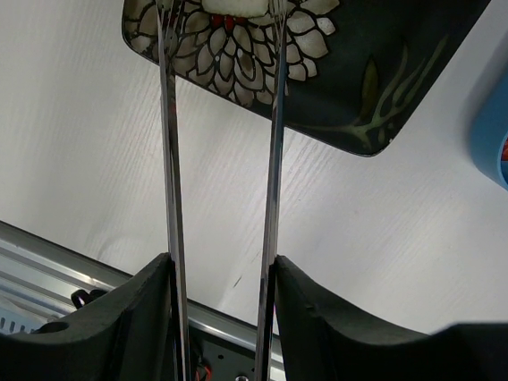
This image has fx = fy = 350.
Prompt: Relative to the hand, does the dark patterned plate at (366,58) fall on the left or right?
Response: right

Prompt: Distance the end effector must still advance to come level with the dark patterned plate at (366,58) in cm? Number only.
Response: 14.3

